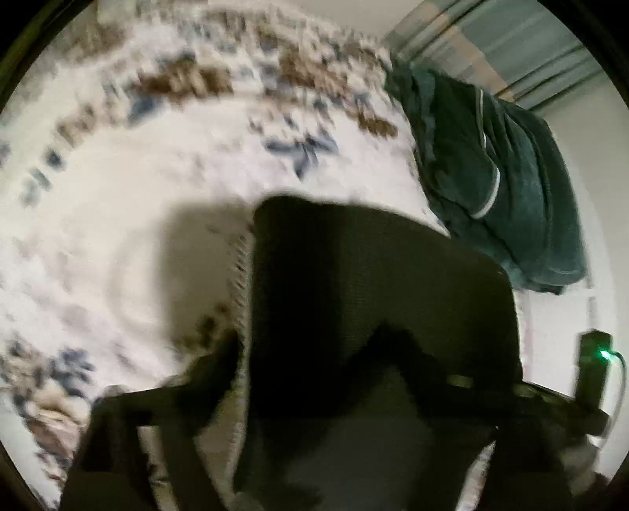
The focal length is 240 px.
Q: Using depth, how far is the spot at (171, 320) from the spot at (165, 355)?
A: 3.3 centimeters
Q: Compute the norm of the vector from the spot at (114, 243) to the spot at (459, 160).
A: 53.2 centimeters
Q: Estimate how far the spot at (217, 224) lies from the spot at (135, 357) in the physical scene.
A: 15.5 centimeters
Q: Is distance camera to the spot at (114, 243) smaller than 30 centimeters? (Y/N)
A: Y
